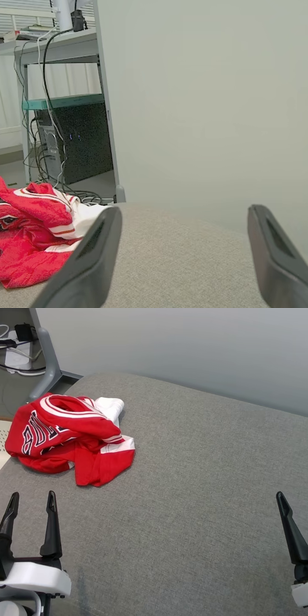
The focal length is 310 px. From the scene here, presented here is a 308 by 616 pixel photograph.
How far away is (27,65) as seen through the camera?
170.1 centimetres

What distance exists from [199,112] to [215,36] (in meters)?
0.18

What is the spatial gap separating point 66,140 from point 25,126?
23.1 centimetres

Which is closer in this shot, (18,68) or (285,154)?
(285,154)

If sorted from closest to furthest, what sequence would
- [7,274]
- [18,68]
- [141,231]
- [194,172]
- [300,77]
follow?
[7,274] → [141,231] → [300,77] → [194,172] → [18,68]

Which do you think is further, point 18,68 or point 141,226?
point 18,68

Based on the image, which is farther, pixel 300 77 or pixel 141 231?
pixel 300 77

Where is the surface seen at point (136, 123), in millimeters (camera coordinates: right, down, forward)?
(-53, -93, 1005)

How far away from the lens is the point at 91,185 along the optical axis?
182.1cm

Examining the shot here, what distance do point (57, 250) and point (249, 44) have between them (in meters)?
0.56

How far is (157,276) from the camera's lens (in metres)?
0.37

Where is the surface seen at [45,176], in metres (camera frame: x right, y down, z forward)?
(-0.659, 0.145, 1.972)

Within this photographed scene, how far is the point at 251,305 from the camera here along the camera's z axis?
11.98 inches

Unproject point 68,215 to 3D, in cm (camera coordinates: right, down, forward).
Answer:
(-11.4, 8.2, 42.1)

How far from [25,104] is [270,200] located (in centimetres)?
141.8

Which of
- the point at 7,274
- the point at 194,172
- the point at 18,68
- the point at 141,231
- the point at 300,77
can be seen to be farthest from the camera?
the point at 18,68

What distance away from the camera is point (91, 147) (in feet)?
6.44

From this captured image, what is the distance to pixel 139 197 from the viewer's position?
108.3 cm

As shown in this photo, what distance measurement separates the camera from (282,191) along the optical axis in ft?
2.28

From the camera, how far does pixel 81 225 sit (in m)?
0.46

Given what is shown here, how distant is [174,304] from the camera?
0.31 metres

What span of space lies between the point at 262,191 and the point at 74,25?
1.02 m

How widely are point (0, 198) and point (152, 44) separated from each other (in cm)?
60.2
